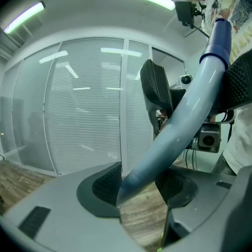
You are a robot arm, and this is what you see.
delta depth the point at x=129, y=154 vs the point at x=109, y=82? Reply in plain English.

The gap is 17.7 cm.

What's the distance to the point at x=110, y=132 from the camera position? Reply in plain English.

The camera is 112.5 cm from the point at x=110, y=132.

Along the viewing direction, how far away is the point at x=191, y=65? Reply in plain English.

I'd say 99.9 cm.

